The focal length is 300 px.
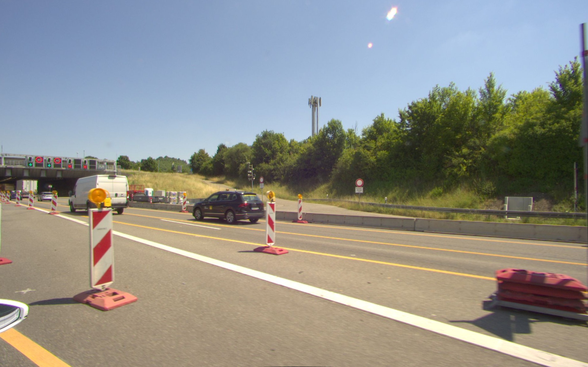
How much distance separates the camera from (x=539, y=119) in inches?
893

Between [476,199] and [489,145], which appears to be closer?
[476,199]

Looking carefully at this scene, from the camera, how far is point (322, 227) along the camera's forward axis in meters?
14.3

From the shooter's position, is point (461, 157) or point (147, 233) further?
point (461, 157)

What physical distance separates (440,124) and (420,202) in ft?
33.1

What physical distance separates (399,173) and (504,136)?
1171cm

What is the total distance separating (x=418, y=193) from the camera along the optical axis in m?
28.6

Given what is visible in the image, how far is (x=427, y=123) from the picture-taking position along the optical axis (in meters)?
33.5

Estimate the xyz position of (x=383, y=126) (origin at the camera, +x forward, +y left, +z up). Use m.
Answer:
(41.45, -12.25, 8.31)

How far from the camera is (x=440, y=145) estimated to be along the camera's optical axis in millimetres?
31323

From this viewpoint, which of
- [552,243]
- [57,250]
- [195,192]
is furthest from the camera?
[195,192]

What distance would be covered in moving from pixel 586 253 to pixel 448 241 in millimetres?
3465

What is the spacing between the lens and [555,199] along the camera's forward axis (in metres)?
19.9

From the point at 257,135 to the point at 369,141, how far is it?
31537 millimetres

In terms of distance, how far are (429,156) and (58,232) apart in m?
31.2

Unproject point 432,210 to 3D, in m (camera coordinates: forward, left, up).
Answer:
(21.45, -9.88, -1.50)

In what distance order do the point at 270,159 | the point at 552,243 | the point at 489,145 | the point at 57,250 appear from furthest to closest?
the point at 270,159 → the point at 489,145 → the point at 552,243 → the point at 57,250

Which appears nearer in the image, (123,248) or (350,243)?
(123,248)

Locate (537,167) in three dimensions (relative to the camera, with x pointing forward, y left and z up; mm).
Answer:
(21852, -17648, 1535)

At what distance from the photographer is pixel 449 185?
26.6 m

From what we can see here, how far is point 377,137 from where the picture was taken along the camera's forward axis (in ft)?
134

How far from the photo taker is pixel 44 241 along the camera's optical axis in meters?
9.27

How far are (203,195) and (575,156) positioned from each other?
44.9 metres
